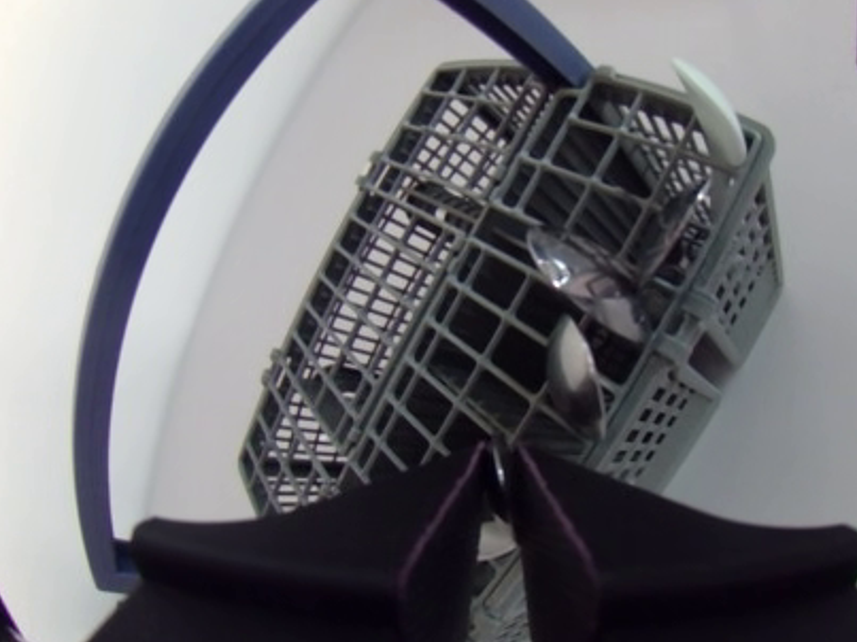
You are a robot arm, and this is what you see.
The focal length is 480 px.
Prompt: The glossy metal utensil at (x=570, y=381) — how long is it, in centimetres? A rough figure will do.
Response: 3 centimetres

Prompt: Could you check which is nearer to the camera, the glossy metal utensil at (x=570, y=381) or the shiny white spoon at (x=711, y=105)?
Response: the shiny white spoon

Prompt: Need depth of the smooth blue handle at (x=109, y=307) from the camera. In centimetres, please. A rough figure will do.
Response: 8 centimetres

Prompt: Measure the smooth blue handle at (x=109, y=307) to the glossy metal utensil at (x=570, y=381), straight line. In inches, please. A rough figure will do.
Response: 4 inches

